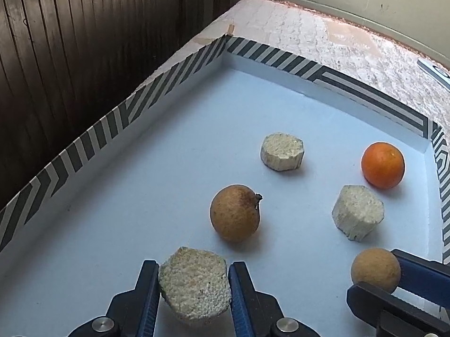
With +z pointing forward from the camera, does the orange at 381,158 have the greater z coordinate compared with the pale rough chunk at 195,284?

yes

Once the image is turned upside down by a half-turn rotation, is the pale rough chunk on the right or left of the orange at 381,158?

right

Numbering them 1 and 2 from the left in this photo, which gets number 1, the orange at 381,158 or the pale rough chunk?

the pale rough chunk

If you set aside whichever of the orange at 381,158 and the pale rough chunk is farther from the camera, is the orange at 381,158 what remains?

no

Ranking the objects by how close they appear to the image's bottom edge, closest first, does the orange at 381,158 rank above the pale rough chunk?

no

